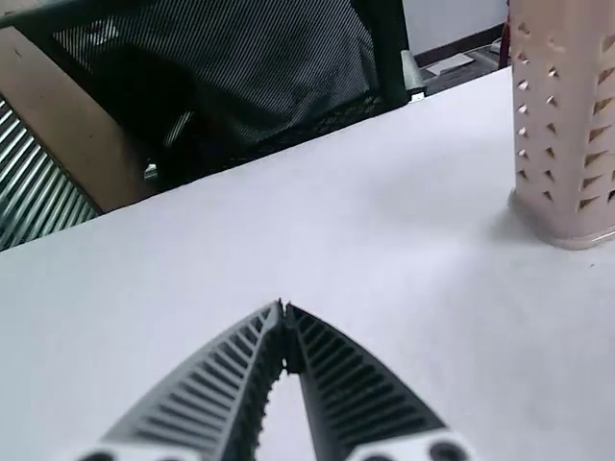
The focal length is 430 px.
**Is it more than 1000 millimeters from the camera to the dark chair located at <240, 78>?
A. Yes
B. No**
B.

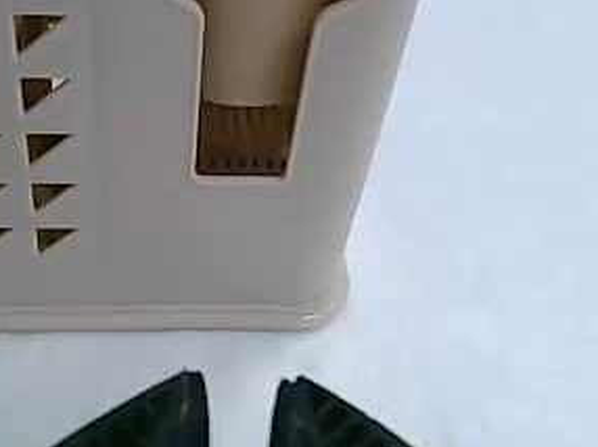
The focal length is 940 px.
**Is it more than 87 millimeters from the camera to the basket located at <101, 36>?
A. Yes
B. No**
A.

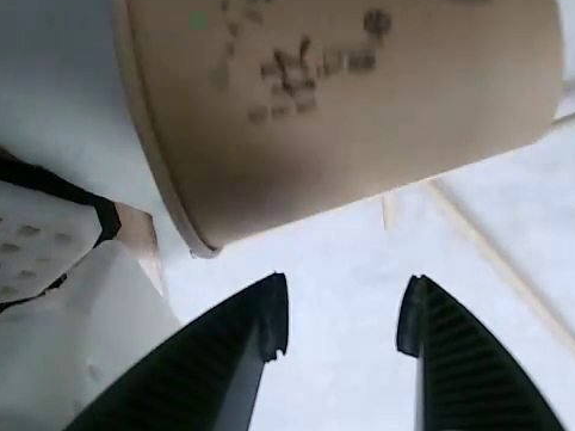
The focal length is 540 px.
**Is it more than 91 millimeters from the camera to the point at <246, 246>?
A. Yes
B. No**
A.

